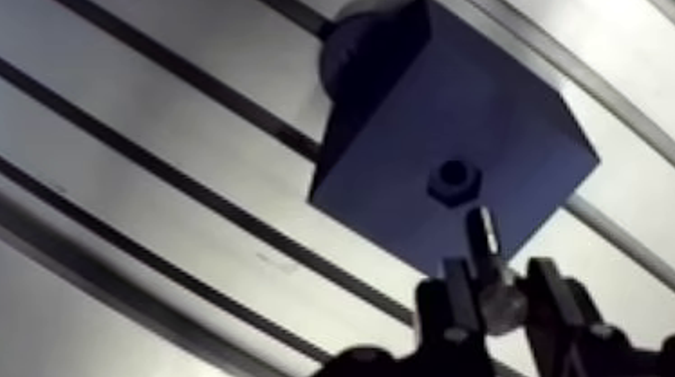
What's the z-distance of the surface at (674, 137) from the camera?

The camera is separated from the surface at (674, 137) by 29.4 cm.

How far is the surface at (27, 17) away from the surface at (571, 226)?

The Euclidean distance from the surface at (27, 17) to the surface at (571, 226) measures 27.6 cm.

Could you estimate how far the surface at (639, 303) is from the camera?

The surface at (639, 303) has a depth from the camera of 33.8 cm.

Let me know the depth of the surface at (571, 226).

From where the picture was taken, the surface at (571, 226) is about 32.0 cm away.

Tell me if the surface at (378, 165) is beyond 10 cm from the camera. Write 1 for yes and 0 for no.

1

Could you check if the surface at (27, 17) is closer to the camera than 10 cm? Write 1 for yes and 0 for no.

0

